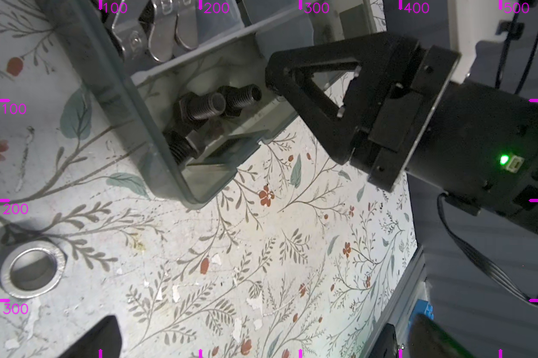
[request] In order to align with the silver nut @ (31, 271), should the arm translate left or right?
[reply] Left
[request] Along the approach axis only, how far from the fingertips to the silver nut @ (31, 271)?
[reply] 36 mm
